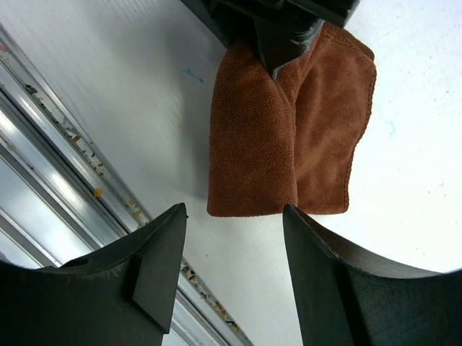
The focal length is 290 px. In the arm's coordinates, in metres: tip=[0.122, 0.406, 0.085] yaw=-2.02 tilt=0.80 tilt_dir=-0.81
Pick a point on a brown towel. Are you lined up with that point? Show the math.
Brown towel: at (286, 135)
Going straight down, the gripper lands at: (219, 201)
Error right in the image ≈ 0.034 m
Error up in the image ≈ 0.040 m
Image right, in the arm's axes = (cos(yaw), sin(yaw)) = (cos(-2.02), sin(-2.02)) = (-0.434, -0.901)
Image up, in the arm's axes = (-sin(yaw), cos(yaw)) = (0.901, -0.434)
Move = error right * image right + error up * image up = 0.034 * (-0.434, -0.901) + 0.040 * (0.901, -0.434) = (0.021, -0.048) m
Target = tip + move = (0.122, 0.406) + (0.021, -0.048) = (0.143, 0.358) m
Distance to move = sqrt(0.021^2 + (-0.048)^2) = 0.052 m
Lined up (within 0.02 m)? 0.052 >= 0.02, so no
